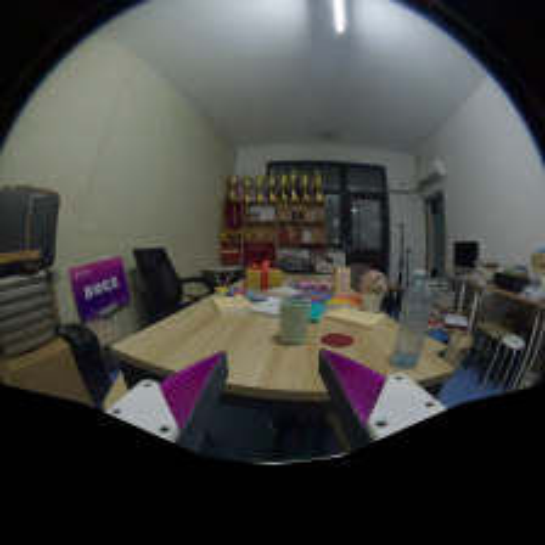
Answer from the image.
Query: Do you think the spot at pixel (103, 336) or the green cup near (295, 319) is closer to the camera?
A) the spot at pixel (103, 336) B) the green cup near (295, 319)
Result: B
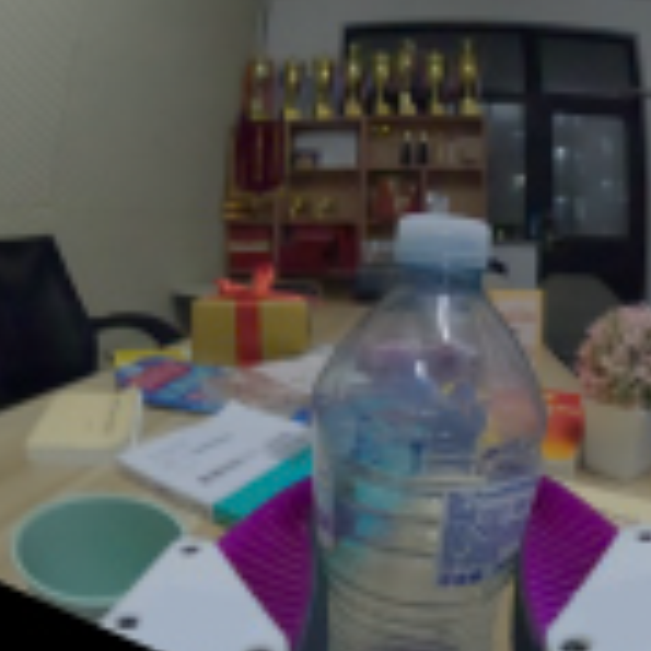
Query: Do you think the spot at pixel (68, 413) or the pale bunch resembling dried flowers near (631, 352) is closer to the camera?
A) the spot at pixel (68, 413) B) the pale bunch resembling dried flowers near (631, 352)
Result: B
